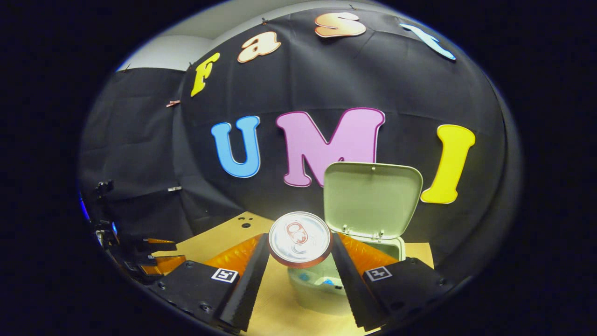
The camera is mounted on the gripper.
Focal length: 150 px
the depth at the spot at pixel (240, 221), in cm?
About 80.2 cm from the camera.

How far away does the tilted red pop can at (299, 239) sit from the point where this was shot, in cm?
It's 11.4 cm away.

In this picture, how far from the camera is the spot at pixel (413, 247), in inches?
The spot at pixel (413, 247) sits about 17.6 in away.

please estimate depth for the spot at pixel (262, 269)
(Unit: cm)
About 9.4 cm.

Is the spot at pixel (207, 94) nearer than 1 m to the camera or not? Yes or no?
yes

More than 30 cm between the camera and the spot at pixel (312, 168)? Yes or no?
yes

